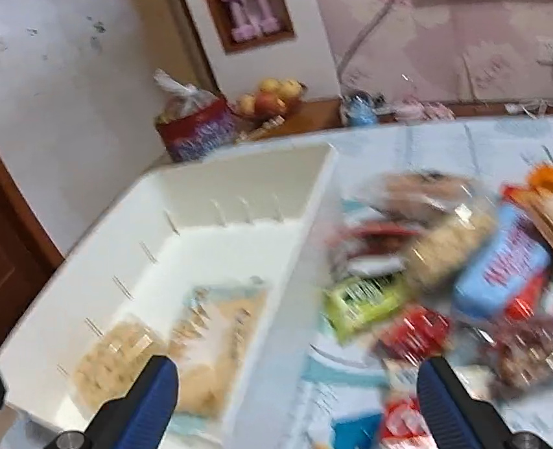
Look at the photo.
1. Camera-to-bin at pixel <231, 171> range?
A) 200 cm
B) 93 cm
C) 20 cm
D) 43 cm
D
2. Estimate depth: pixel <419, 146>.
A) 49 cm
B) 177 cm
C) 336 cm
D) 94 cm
A
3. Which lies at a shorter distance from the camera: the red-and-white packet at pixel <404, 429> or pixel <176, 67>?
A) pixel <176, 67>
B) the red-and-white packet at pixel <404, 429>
B
